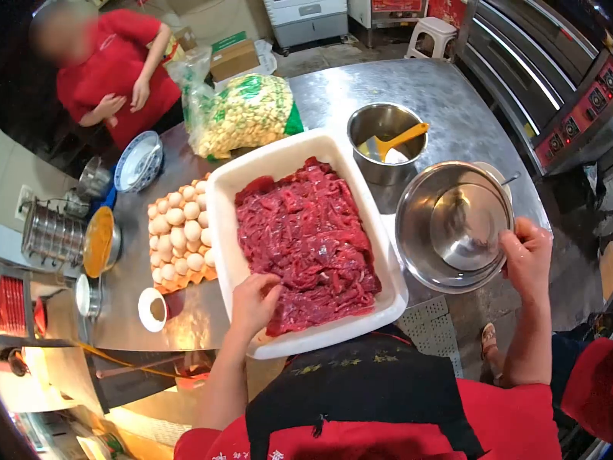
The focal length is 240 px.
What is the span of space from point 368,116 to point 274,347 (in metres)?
0.505

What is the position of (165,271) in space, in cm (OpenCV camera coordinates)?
(-37.0, 10.7, 53.0)

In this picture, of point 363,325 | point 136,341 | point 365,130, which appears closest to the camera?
point 363,325

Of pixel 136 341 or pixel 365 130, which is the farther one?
pixel 136 341

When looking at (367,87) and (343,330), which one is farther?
(367,87)

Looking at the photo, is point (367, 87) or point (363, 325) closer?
point (363, 325)

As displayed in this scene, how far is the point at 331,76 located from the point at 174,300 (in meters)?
0.853

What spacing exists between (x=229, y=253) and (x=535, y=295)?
0.528m

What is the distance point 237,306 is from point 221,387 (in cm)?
14.5

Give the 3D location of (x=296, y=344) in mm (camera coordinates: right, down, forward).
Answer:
(-19, 191, 363)

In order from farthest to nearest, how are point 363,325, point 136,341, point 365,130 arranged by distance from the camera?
point 136,341, point 365,130, point 363,325

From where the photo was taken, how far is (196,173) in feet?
2.196

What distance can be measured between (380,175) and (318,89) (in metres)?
0.375

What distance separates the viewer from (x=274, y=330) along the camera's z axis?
0.442 meters

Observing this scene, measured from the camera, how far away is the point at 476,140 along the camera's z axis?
0.522 meters

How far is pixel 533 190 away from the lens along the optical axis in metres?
0.435

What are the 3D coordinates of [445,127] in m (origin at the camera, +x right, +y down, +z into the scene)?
(0.396, -0.298, 0.547)

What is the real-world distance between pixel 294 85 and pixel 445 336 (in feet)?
4.460

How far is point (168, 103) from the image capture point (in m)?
0.833

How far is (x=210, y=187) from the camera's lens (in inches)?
18.86

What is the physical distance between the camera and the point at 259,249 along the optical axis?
1.673 ft

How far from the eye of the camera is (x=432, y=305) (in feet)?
3.492

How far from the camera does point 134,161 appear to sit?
0.712m
